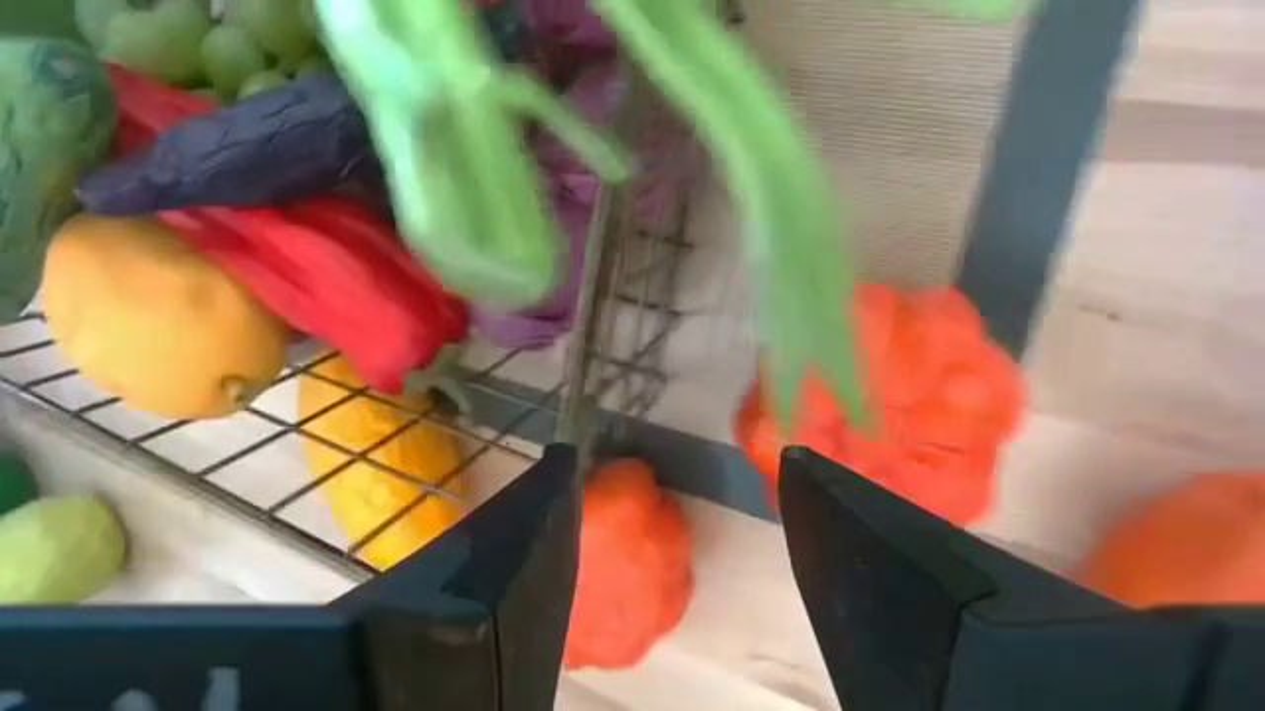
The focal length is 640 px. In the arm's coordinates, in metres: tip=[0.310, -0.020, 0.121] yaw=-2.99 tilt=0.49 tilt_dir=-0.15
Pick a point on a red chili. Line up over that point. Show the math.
Red chili: at (325, 267)
Spot straight below the gripper: (826, 341)
Offset right in the picture ≈ -0.111 m
Offset up in the picture ≈ 0.029 m
Picture right, in the arm's axes = (cos(yaw), sin(yaw)) = (cos(-2.99), sin(-2.99)) = (-0.989, -0.151)
Picture up, in the arm's axes = (-sin(yaw), cos(yaw)) = (0.151, -0.989)
Move = offset right · picture right + offset up · picture up = -0.111 · (-0.989, -0.151) + 0.029 · (0.151, -0.989) = (0.114, -0.012) m
New position = tip + move = (0.310, -0.020) + (0.114, -0.012) = (0.424, -0.032) m
Distance to move = √(0.114² + (-0.012)²) = 0.115 m
Lined up before the move (within 0.02 m)? 0.115 ≥ 0.02, so no
